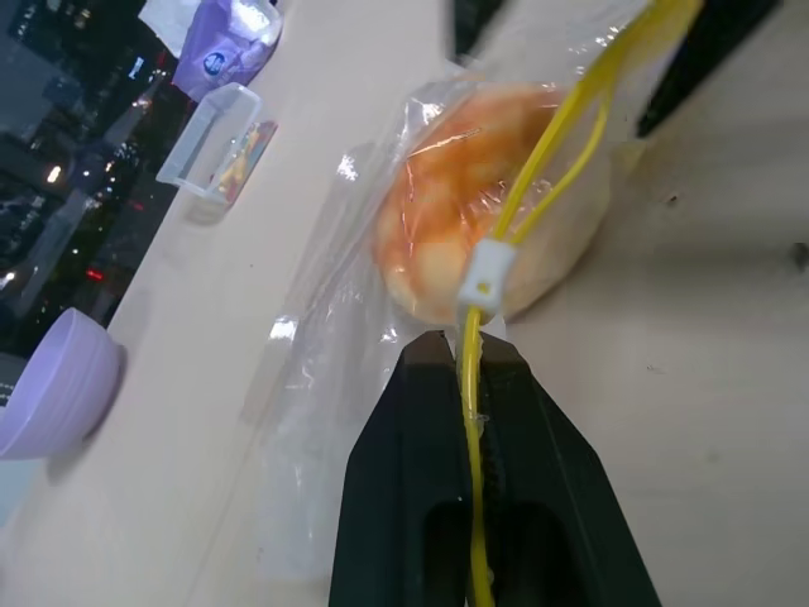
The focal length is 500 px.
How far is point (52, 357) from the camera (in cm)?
43.0
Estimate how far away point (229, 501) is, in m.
0.25
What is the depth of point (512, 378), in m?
0.07
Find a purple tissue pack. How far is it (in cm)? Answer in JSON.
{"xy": [234, 34], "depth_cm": 54.1}
